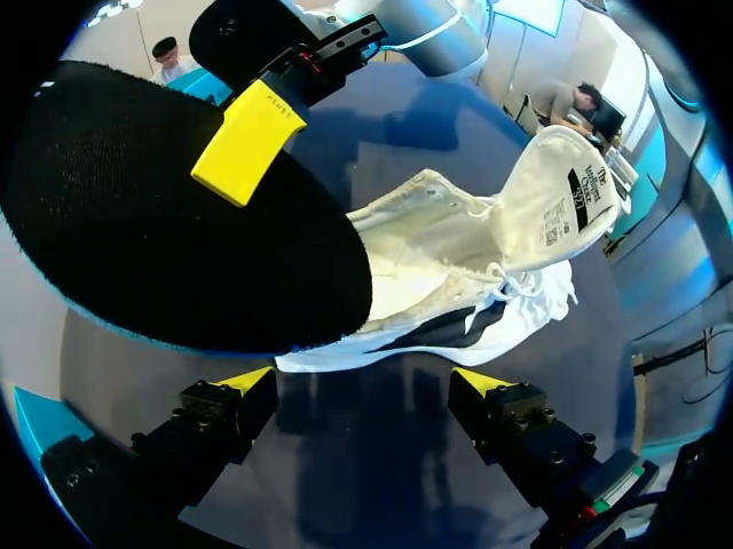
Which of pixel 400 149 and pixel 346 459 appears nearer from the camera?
pixel 346 459

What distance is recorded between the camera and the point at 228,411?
5.9 centimetres

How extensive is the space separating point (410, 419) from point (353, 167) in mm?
288

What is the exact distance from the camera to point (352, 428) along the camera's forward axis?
0.534 ft

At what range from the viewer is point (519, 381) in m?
0.176

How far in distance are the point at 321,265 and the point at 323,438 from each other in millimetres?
148

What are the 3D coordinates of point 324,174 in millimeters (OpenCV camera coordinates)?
(-50, -134, 283)

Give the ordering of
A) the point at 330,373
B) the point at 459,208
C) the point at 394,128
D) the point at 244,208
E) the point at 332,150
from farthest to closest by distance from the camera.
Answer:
the point at 394,128 > the point at 332,150 > the point at 330,373 > the point at 459,208 > the point at 244,208

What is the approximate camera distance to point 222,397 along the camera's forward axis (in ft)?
0.207

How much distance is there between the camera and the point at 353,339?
0.117m

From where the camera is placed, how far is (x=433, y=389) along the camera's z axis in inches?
6.97

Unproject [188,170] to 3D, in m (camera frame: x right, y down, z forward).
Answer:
(-0.048, -0.030, 0.048)

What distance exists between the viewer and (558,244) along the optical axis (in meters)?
0.085

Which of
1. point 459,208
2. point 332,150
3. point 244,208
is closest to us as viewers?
point 244,208

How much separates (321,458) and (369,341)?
0.118m

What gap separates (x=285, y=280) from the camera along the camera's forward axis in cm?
7.0

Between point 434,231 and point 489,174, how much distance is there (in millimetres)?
238

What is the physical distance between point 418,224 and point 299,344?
0.112 m

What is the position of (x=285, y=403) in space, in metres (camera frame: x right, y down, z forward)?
(-0.063, 0.098, 0.169)

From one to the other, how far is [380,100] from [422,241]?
42.2 cm

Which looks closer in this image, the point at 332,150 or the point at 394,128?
the point at 332,150

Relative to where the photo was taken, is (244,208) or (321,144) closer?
(244,208)

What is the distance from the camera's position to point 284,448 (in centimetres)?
15.2
